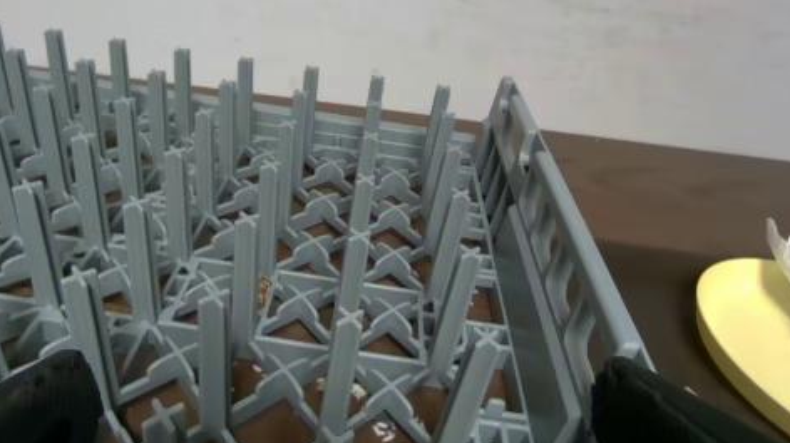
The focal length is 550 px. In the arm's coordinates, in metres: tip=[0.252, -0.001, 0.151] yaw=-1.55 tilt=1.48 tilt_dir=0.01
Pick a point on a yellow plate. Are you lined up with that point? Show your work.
Yellow plate: at (764, 340)
Going straight down, the gripper lands: below the image
Error right in the image ~ 0.292 m
Error up in the image ~ 0.184 m
Image right, in the arm's axes = (cos(yaw), sin(yaw)) = (cos(-1.55), sin(-1.55)) = (0.021, -1.000)
Image up, in the arm's axes = (-sin(yaw), cos(yaw)) = (1.000, 0.021)
Move = error right * image right + error up * image up = 0.292 * (0.021, -1.000) + 0.184 * (1.000, 0.021) = (0.190, -0.288) m
Target = tip + move = (0.252, -0.001) + (0.190, -0.288) = (0.442, -0.289) m
Length of the move = sqrt(0.190**2 + (-0.288)**2) = 0.345 m
Lined up (within 0.02 m)? 0.345 >= 0.02, so no
